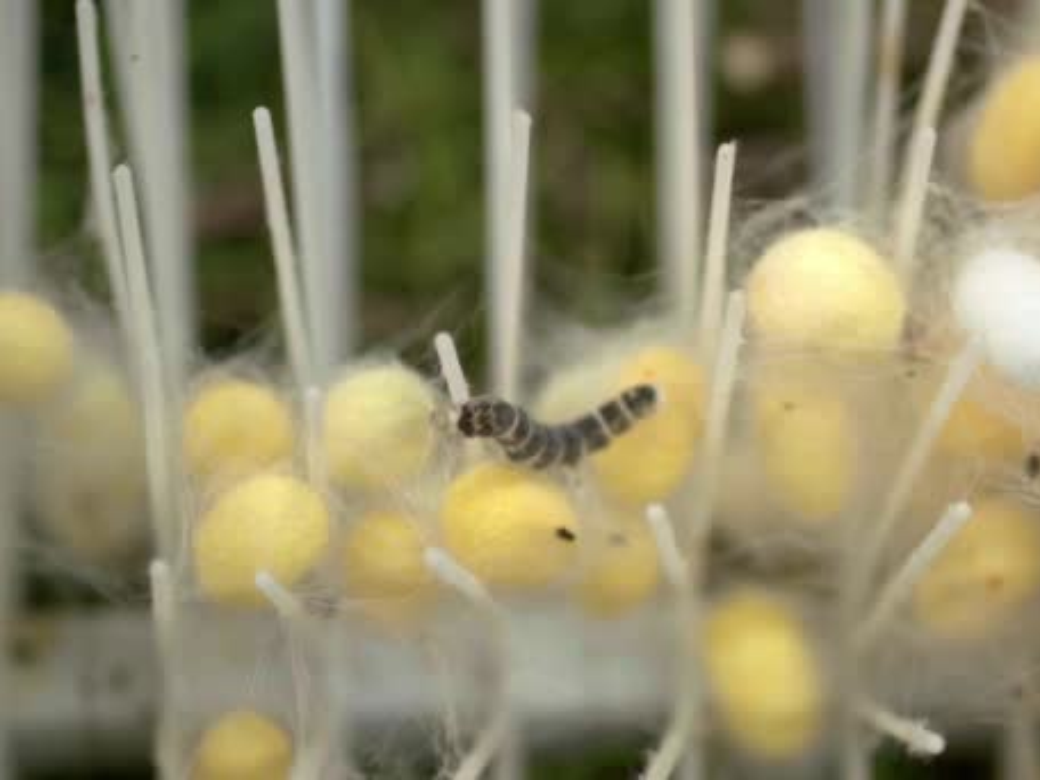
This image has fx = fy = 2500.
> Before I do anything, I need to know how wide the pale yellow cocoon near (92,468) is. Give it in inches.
about 0.8 in
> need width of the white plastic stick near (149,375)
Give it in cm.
about 0.4 cm
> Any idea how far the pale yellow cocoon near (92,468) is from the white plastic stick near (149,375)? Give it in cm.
about 6.2 cm
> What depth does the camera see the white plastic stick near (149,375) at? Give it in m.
about 0.438 m
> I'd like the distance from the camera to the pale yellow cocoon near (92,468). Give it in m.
about 0.493 m
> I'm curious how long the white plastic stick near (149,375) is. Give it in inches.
about 2.7 in
